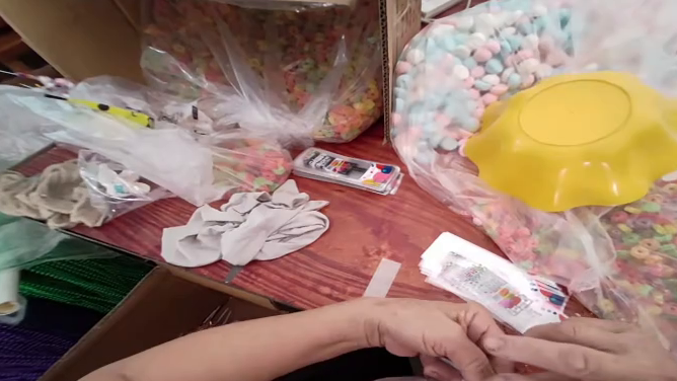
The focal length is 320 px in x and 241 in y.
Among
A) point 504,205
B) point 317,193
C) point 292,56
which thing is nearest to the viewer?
point 504,205

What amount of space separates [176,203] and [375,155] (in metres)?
0.30

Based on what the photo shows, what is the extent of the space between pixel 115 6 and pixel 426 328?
0.70 meters

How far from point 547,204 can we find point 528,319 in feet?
0.62

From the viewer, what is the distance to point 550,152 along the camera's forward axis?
0.34 m

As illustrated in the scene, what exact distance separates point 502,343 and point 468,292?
171 millimetres

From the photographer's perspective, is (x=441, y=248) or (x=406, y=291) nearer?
(x=406, y=291)

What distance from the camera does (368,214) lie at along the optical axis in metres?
0.42

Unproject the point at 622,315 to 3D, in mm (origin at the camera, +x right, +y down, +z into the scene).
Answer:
(289, 166, 268)

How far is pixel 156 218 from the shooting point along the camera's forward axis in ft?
1.56

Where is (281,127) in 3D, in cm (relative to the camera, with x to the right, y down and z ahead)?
(-7.4, -11.2, 47.5)

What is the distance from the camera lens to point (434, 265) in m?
0.35

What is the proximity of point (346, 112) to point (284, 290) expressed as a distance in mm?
334

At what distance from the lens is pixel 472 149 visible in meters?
0.45

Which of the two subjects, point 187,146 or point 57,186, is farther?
point 57,186

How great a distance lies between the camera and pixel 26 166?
23.33 inches

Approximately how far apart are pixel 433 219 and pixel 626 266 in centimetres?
22.5

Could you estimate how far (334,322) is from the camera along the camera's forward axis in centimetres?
23.9

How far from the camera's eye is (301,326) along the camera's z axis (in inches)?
9.72

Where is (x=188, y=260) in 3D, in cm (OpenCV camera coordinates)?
(-18.0, 11.4, 40.5)

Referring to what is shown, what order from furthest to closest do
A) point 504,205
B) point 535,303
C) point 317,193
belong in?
point 317,193 → point 504,205 → point 535,303

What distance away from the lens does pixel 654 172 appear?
0.32 metres

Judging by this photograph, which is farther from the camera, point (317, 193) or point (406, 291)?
point (317, 193)
